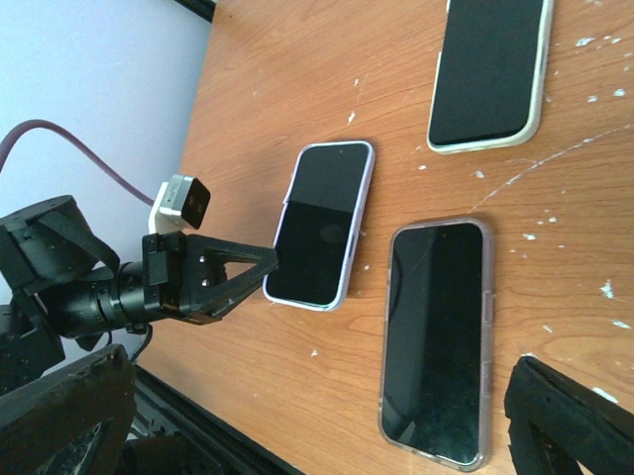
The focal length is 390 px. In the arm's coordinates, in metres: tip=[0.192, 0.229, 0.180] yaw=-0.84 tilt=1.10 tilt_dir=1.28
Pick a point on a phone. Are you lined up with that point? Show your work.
Phone: at (318, 230)
Spot straight below the gripper: (557, 377)
Gap right in the image ~ -0.153 m
Gap up in the image ~ 0.124 m
Image right, in the arm's axes = (cos(yaw), sin(yaw)) = (cos(-0.84), sin(-0.84)) = (0.667, -0.745)
Image up, in the arm's axes = (-sin(yaw), cos(yaw)) = (0.745, 0.667)
Move = gap right * image right + gap up * image up = -0.153 * (0.667, -0.745) + 0.124 * (0.745, 0.667) = (-0.010, 0.197) m
Goal = tip + move = (0.192, 0.229) + (-0.010, 0.197) = (0.182, 0.426) m
Length of the move = sqrt((-0.010)**2 + 0.197**2) = 0.197 m
Lined up (within 0.02 m)? 0.197 >= 0.02, so no
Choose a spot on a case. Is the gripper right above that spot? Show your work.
Case: at (353, 237)
Spot straight below the gripper: (557, 377)
Gap right in the image ~ -0.121 m
Gap up in the image ~ 0.110 m
Image right, in the arm's axes = (cos(yaw), sin(yaw)) = (cos(-0.84), sin(-0.84)) = (0.667, -0.745)
Image up, in the arm's axes = (-sin(yaw), cos(yaw)) = (0.745, 0.667)
Move = gap right * image right + gap up * image up = -0.121 * (0.667, -0.745) + 0.110 * (0.745, 0.667) = (0.001, 0.164) m
Goal = tip + move = (0.192, 0.229) + (0.001, 0.164) = (0.193, 0.393) m
Length of the move = sqrt(0.001**2 + 0.164**2) = 0.164 m
Lined up (within 0.02 m)? 0.164 >= 0.02, so no
